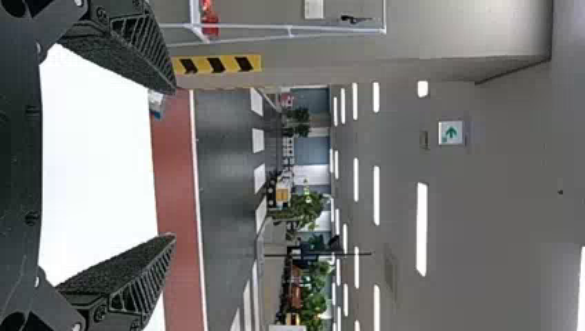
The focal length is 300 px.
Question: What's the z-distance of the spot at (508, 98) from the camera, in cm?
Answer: 234.1 cm

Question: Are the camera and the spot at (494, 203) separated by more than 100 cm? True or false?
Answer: true

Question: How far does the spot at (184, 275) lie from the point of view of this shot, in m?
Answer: 2.680 m

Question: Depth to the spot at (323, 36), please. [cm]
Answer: 196.4 cm

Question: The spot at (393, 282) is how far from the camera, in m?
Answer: 5.511 m

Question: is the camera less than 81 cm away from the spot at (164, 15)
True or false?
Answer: false

